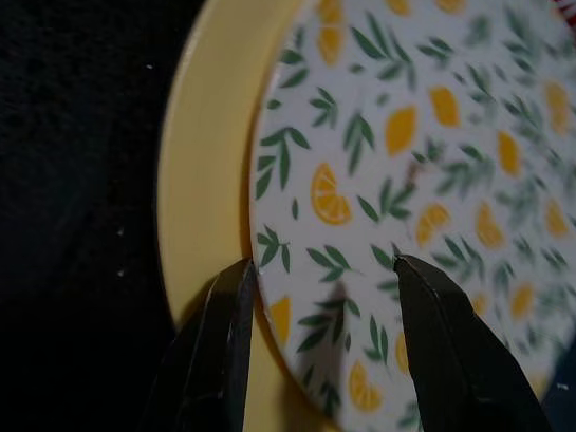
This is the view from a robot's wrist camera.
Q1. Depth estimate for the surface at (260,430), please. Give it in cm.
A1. I'd estimate 11.2 cm.

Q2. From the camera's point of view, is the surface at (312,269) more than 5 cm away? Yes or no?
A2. yes

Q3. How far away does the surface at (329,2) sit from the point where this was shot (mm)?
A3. Depth: 119 mm.

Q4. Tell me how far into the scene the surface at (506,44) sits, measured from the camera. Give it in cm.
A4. 17.3 cm.

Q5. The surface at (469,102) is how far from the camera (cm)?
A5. It's about 16.2 cm away.

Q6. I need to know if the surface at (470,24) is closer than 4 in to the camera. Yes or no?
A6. no

